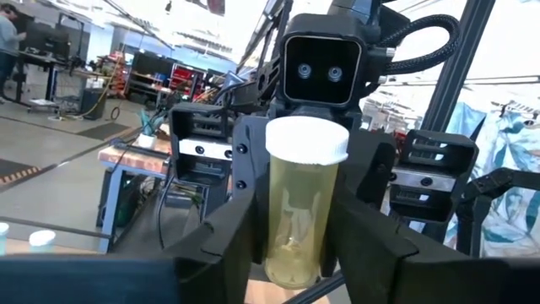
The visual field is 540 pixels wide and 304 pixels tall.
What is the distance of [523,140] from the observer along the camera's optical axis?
82.23 inches

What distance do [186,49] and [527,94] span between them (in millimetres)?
4557

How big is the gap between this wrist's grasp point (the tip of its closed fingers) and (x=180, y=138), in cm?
9.7

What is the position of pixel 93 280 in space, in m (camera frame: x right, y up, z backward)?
(-0.023, -0.016, -0.034)

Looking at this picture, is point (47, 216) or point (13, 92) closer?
point (47, 216)

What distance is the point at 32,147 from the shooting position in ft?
10.151

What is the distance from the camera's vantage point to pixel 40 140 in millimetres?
3344

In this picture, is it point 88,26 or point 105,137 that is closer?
point 105,137

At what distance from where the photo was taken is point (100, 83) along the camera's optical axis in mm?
4763

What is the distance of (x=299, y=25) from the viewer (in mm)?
143

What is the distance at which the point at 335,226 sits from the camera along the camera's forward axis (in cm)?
9.5

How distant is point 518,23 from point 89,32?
5959mm

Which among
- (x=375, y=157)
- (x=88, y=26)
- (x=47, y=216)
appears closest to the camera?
(x=375, y=157)

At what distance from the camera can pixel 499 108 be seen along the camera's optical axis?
233.6 cm

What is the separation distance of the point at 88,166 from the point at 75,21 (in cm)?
304.8

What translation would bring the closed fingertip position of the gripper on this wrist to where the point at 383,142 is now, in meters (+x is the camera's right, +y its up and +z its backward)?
(0.057, 0.026, -0.053)

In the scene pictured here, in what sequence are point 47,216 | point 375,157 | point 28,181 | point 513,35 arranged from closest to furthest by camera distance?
1. point 375,157
2. point 47,216
3. point 28,181
4. point 513,35

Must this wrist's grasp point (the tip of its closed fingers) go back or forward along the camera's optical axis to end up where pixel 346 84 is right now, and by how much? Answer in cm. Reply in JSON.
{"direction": "forward", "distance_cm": 4.5}

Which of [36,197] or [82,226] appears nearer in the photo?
[82,226]

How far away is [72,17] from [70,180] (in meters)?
3.426

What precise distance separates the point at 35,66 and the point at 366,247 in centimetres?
576.7

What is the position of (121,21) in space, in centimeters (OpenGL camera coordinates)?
(-256.7, 226.0, -461.2)

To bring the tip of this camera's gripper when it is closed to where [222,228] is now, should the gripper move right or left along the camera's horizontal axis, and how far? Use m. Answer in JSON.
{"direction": "left", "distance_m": 0.023}

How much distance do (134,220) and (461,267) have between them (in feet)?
8.060

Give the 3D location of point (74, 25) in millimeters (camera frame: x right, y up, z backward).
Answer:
(-3302, 2151, -4530)

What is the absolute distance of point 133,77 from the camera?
4813 millimetres

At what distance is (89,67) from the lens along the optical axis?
15.356 feet
